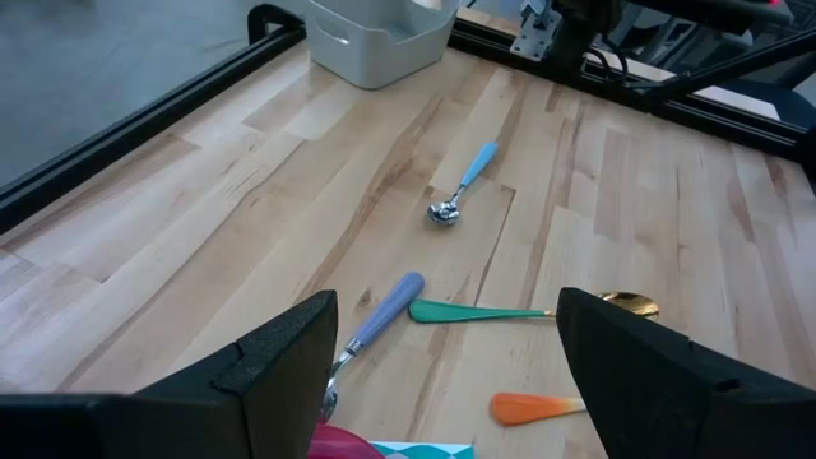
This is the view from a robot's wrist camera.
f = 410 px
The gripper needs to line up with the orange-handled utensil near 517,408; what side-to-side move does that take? 0.063 metres to the right
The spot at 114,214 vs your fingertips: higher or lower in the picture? higher
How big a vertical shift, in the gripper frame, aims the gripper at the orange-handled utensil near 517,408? 0.158 metres down
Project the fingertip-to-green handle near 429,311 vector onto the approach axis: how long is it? approximately 0.192 metres
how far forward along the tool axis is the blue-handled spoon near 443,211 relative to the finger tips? approximately 0.280 metres
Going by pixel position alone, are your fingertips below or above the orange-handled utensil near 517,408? above
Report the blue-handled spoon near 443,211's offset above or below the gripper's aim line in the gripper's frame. 0.058 metres down
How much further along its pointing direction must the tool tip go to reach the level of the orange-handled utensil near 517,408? approximately 0.132 metres
